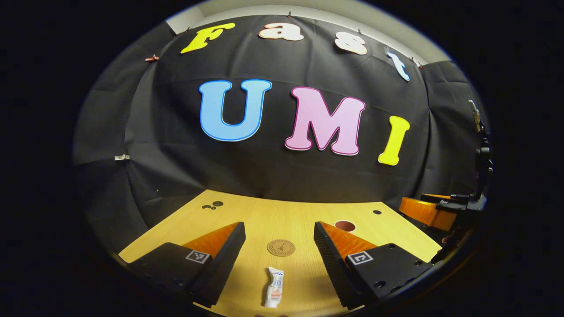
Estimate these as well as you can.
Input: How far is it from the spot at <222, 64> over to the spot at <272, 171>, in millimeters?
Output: 662
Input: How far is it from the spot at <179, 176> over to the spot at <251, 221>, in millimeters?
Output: 464
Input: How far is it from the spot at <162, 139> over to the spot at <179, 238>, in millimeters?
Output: 549
